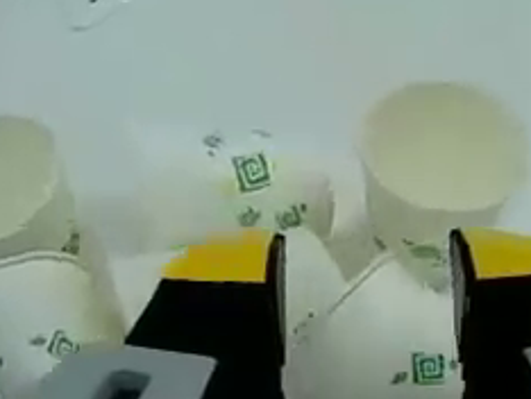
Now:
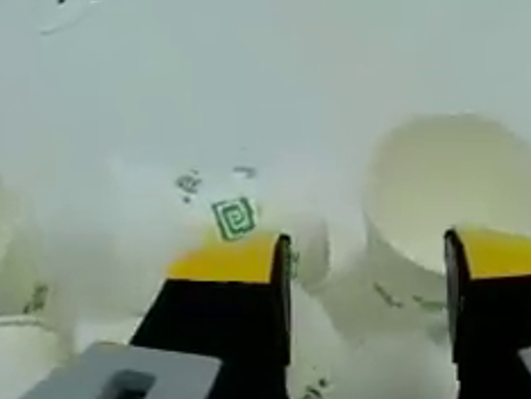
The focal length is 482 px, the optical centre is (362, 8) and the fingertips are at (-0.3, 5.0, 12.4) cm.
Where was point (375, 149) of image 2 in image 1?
[371, 108]
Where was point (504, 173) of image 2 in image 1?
[486, 134]
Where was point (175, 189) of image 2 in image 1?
[201, 145]
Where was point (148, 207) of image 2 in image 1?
[174, 161]
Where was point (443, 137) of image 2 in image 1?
[434, 103]
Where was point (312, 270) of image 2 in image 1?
[318, 223]
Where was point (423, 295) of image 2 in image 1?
[414, 239]
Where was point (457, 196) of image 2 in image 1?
[444, 151]
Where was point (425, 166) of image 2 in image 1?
[417, 128]
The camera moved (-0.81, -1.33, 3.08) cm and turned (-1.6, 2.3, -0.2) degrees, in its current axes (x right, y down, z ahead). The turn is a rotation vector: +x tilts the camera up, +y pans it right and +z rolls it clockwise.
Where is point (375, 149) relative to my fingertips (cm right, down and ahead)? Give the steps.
Same point in image 1: (371, 108)
Lens distortion: small
With the camera's turn undone = (371, 108) rotated by (1.6, -2.3, 0.2) degrees = (351, 94)
Shift in y = 94 - 149 = -55 px
Pixels from centre = 94 - 8 = 86 px
Depth = (focal length * move down - pixels from centre * move ahead) / shift = (482 * (-1.33) - 86 * 3.08) / (-55) = (-641.06 - 264.88) / (-55) = -905.94 / (-55) = 16.5 cm
Right of the camera: about 0.4 cm
Down from the camera: about 5.0 cm
From the fingertips = (right, down, depth) - fingertips = (0.4, 5.0, 16.5) - (-0.3, 5.0, 12.4) = (0.7, 0.0, 4.1) cm
Would closing now pinch that exact spot? no
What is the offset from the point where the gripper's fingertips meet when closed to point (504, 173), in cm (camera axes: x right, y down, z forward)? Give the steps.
Same point in image 1: (486, 134)
Lens distortion: too large to triangulate
Depth: about 16.3 cm
Right of the camera: about 5.2 cm
Down from the camera: about 6.0 cm
From the fingertips = (right, down, depth) - fingertips = (5.2, 6.0, 16.3) - (-0.3, 5.0, 12.4) = (5.5, 1.0, 3.9) cm
Would closing now pinch that exact spot? no
